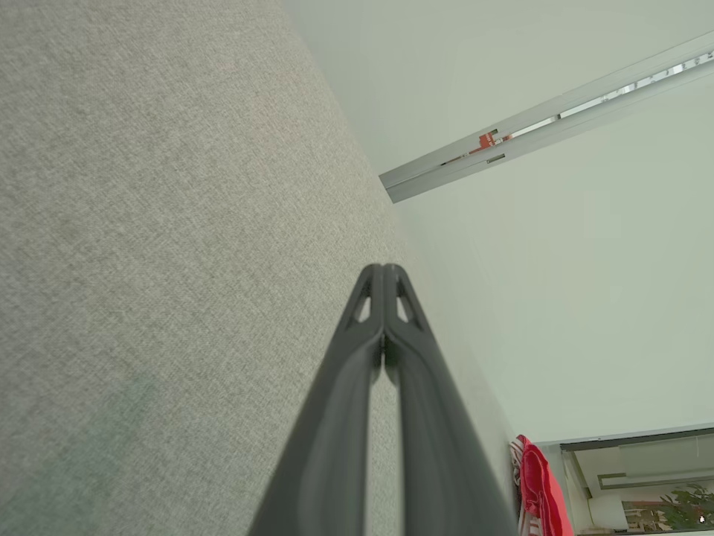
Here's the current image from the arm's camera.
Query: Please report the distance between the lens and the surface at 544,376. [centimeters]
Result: That's 97.0 cm.
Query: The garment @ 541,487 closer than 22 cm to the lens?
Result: No
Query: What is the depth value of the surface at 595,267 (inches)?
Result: Its depth is about 29.8 in.
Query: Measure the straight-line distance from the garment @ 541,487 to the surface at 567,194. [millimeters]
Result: Somewhere around 515 mm.
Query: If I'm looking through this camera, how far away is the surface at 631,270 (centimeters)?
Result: That's 74.3 cm.
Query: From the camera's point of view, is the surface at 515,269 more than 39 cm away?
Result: Yes
